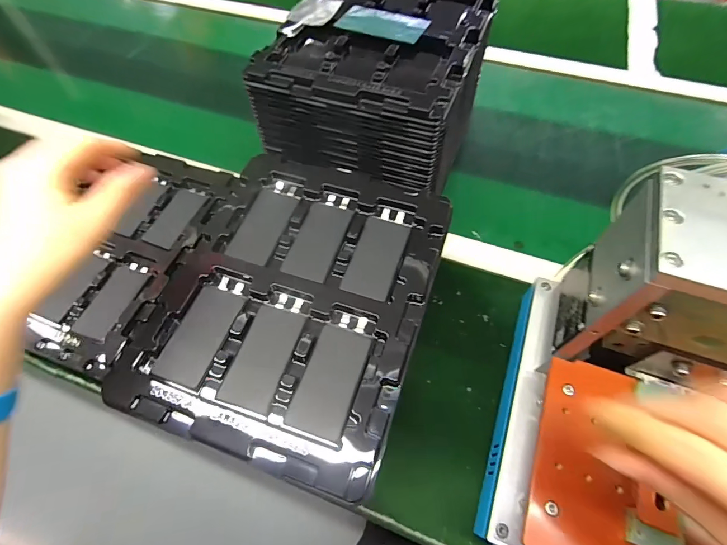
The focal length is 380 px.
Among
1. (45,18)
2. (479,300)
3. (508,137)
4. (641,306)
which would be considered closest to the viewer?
(641,306)

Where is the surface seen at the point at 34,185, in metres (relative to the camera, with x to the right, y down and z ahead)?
(-0.221, -0.059, 0.253)

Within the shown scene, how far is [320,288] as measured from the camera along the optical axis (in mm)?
334

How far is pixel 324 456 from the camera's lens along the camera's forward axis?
0.859 feet

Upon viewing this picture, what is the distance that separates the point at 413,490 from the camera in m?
0.364

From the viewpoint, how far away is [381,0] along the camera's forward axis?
1.588 feet

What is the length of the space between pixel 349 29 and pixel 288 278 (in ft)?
0.997

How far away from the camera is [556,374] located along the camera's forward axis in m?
0.303

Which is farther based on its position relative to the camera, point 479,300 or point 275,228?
point 479,300

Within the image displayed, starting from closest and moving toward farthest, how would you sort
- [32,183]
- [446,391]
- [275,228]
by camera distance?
[32,183]
[275,228]
[446,391]

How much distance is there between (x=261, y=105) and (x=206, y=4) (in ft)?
2.238

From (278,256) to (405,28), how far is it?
30.0 cm

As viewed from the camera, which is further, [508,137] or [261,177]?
[508,137]

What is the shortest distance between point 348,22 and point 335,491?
0.475m

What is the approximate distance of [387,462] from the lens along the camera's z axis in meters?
0.378

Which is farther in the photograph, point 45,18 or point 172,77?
point 45,18

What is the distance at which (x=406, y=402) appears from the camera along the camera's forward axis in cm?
40.2

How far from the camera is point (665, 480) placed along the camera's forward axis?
16.6 cm

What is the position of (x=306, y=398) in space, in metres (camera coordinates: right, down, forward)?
(-0.044, 0.096, 0.287)

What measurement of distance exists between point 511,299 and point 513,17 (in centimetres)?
75.8

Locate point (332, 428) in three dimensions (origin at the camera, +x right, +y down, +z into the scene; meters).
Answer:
(-0.023, 0.113, 0.273)

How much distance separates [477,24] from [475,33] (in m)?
0.012

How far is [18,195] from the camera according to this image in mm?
247
